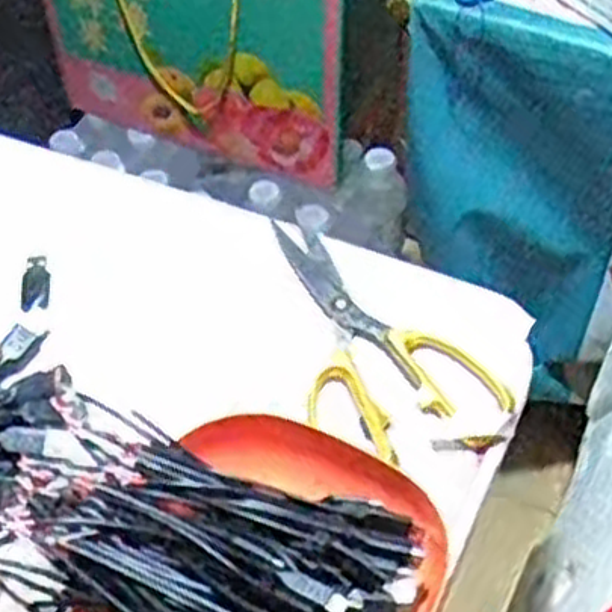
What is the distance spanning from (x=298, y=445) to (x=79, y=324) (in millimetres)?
153

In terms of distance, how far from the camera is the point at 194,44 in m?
0.955

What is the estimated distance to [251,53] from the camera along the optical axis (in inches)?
36.61

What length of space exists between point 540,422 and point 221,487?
0.637 metres

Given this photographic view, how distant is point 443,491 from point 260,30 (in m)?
0.557

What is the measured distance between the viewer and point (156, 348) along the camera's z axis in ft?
1.773

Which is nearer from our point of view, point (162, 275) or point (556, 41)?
point (162, 275)

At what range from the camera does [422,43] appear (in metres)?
0.746

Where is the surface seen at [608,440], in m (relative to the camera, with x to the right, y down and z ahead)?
(0.197, 0.088, 0.665)

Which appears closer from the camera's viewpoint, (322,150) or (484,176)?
(484,176)

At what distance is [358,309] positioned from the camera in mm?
550

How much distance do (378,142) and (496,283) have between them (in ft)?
0.770

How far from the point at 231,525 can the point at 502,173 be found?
18.11 inches

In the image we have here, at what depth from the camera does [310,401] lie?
20.29 inches

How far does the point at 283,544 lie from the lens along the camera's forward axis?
1.391 ft

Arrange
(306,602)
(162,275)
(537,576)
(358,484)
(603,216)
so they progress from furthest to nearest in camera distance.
1. (603,216)
2. (537,576)
3. (162,275)
4. (358,484)
5. (306,602)

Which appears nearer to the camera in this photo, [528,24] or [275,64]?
[528,24]

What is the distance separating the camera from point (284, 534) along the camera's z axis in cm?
42.8

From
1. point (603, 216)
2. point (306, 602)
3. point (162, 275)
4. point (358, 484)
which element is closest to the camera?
point (306, 602)

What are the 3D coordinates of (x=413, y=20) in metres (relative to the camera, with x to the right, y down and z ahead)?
(0.078, -0.208, 0.736)

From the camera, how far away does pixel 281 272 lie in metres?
0.572

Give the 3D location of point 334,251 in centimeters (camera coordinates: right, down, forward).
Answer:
(1.6, -3.1, 57.8)

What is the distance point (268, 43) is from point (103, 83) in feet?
0.725
